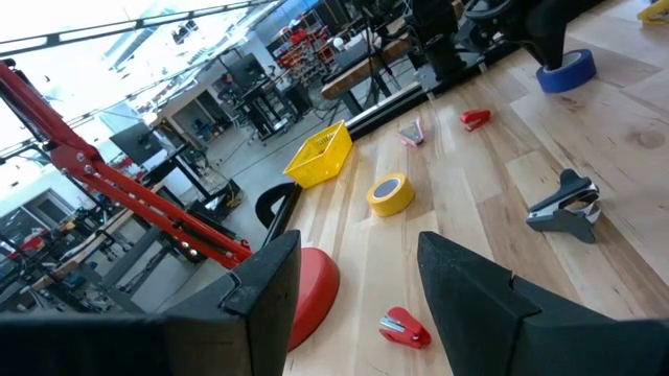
Starting at the yellow tape roll at pixel (391, 193) in the picture, which direction, right or left, leads horizontally to the blue tape roll at pixel (560, 79)?
A: right B: left
A
From the viewpoint of someone looking back toward the camera, is the blue tape roll at pixel (560, 79) left of the yellow tape roll at pixel (391, 193)?
A: yes B: no
A
